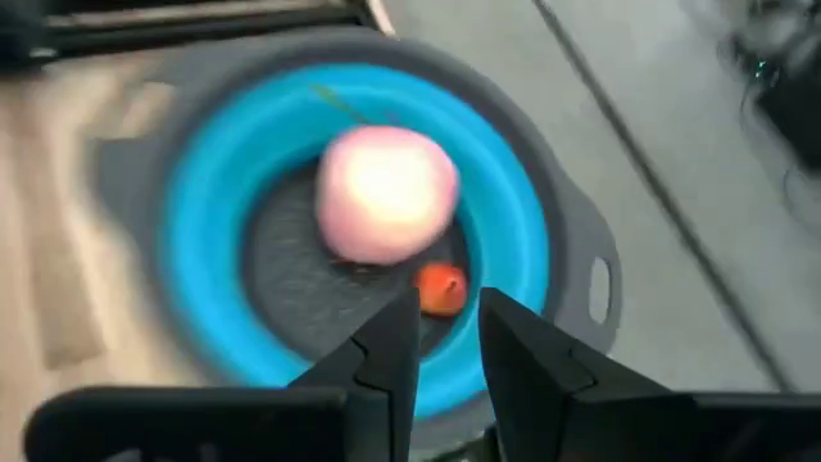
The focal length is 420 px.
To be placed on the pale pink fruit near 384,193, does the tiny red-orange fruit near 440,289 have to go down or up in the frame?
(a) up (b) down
a
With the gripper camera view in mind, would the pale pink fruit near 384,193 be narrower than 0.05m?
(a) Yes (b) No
b
